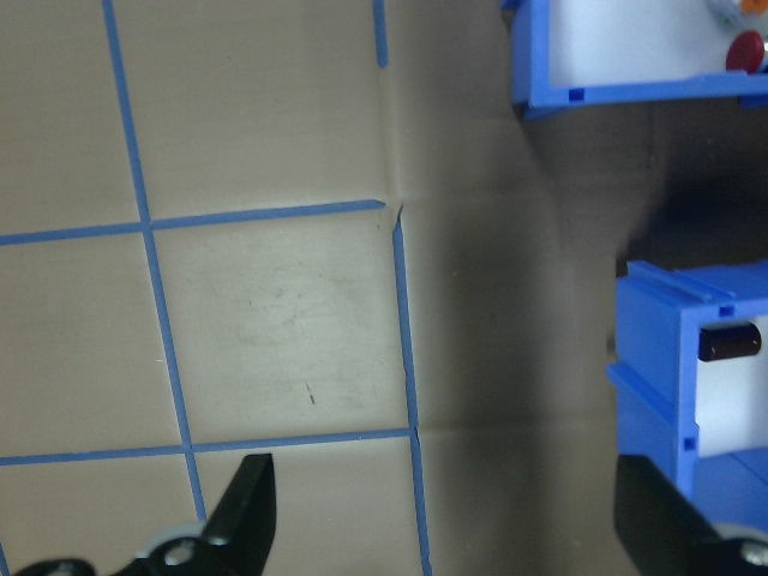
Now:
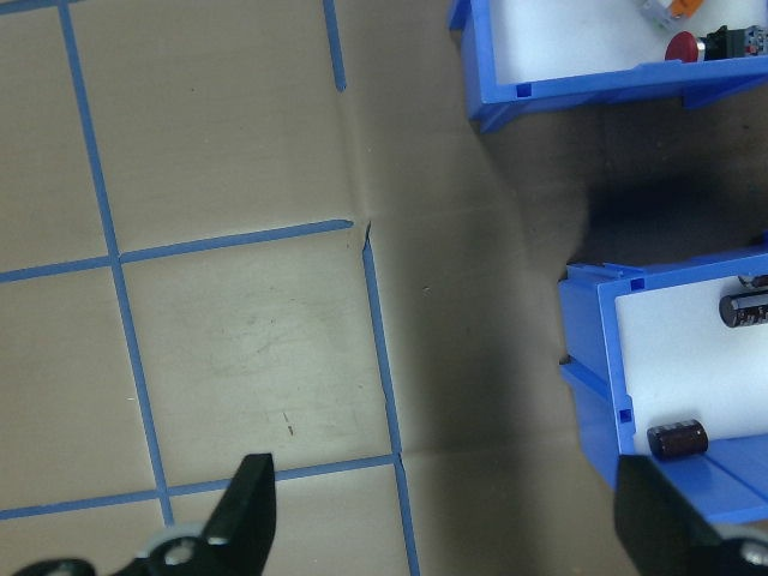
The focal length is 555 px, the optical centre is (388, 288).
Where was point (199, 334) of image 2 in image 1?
[228, 303]
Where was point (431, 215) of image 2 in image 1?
[465, 201]
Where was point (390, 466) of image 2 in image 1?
[406, 438]
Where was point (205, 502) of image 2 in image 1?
[228, 460]
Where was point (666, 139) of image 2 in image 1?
[715, 138]
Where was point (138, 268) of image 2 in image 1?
[169, 235]
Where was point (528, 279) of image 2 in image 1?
[557, 271]
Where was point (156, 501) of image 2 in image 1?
[182, 455]
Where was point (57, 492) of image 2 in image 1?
[88, 441]
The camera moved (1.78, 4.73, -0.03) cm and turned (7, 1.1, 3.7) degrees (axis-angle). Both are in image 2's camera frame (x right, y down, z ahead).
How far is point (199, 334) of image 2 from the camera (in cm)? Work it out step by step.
In image 1: (228, 303)
Lens distortion: small
With the camera's turn undone = (228, 303) rotated by (-7, -1.1, -3.7) degrees = (218, 383)
Disparity in y = 383 - 334 = 49 px
Pixels from centre = 383 - 288 = 95 px
Depth = (focal length * move down - pixels from centre * move ahead) / disparity = (555 * 4.73 - 95 * (-0.03)) / 49 = (2625.15 - (-2.85)) / 49 = 2628 / 49 = 53.6 cm
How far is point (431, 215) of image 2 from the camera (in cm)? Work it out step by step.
In image 1: (465, 201)
Lens distortion: small
With the camera's turn undone = (465, 201) rotated by (-7, -1.1, -3.7) degrees = (450, 265)
Disparity in y = 265 - 215 = 50 px
Pixels from centre = 265 - 288 = -23 px
Depth = (focal length * move down - pixels from centre * move ahead) / disparity = (555 * 4.73 - (-23) * (-0.03)) / 50 = (2625.15 - 0.69) / 50 = 2624.46 / 50 = 52.5 cm
